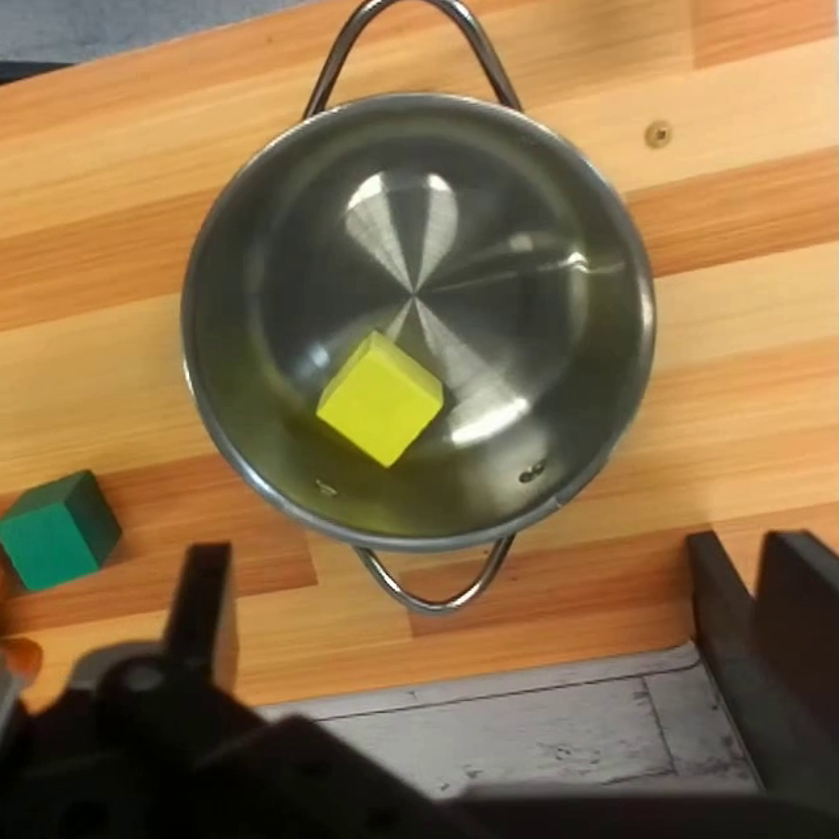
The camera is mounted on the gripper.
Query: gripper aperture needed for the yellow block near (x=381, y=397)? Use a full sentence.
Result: The yellow block near (x=381, y=397) is approximately 3.2 centimeters in width.
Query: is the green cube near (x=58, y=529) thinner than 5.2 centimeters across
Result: yes
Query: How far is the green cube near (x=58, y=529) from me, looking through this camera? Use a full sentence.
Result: Relative to the camera, the green cube near (x=58, y=529) sits at a depth of 32.9 centimeters.
